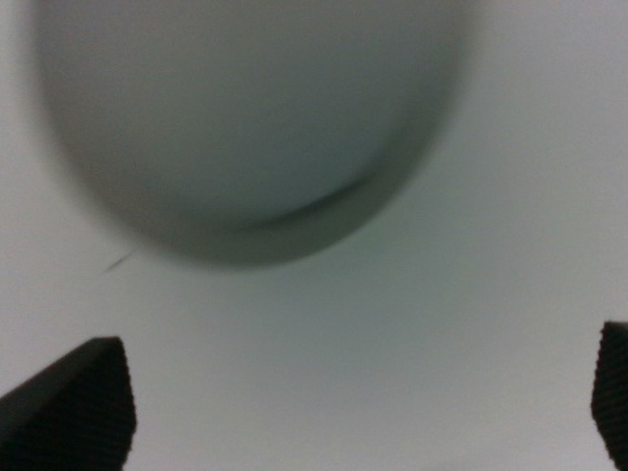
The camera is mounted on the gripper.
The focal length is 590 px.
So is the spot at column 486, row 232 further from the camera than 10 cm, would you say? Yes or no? Yes
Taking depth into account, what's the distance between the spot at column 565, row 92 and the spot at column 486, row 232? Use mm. 67 mm
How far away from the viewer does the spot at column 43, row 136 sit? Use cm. 29.4 cm
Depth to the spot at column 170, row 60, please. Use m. 0.278 m
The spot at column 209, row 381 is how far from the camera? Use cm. 29.3 cm
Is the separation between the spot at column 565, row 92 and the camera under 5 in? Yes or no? No
